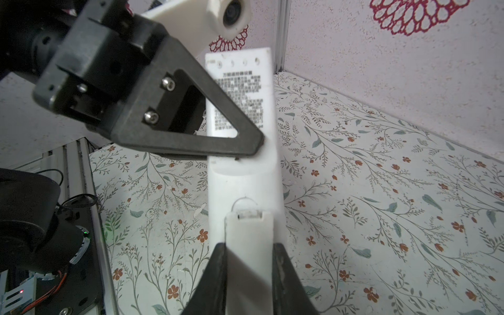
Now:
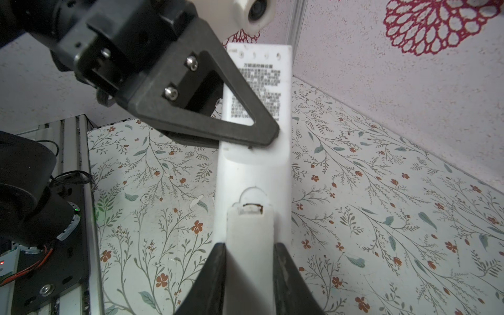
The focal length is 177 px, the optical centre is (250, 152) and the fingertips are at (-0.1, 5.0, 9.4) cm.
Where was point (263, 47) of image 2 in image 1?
[240, 54]
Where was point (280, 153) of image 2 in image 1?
[267, 160]
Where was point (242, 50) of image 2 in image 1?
[220, 59]
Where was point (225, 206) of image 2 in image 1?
[217, 220]
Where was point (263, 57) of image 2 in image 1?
[242, 64]
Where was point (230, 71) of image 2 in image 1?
[207, 86]
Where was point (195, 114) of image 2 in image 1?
[177, 134]
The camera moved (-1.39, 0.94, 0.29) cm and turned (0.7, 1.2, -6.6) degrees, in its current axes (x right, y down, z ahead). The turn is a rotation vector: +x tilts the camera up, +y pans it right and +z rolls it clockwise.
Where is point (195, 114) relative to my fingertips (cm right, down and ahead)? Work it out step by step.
In image 1: (177, 134)
Lens distortion: small
Corrected for the turn = (177, 134) rotated by (-0.7, -1.2, 6.6) degrees = (175, 127)
Shift in x = 175 − 195 = -20 px
Pixels from centre = 175 − 250 = -75 px
Depth = (focal length × move right − pixels from centre × move ahead) ÷ shift = (177 × (-1.39) − (-75) × 0.29) ÷ (-20) = (-246.03 − (-21.75)) ÷ (-20) = -224.28 ÷ (-20) = 11.2 cm
Right of the camera = (x − centre x) × depth ÷ focal length = (195 − 250) × 11.2 ÷ 177 = -3.5 cm
Down from the camera = (y − centre y) × depth ÷ focal length = (114 − 152) × 11.2 ÷ 177 = -2.4 cm
From the fingertips = (right, down, depth) − fingertips = (-3.5, -2.4, 11.2) − (-0.1, 5.0, 9.4) = (-3.4, -7.4, 1.8) cm
Between the fingers? no
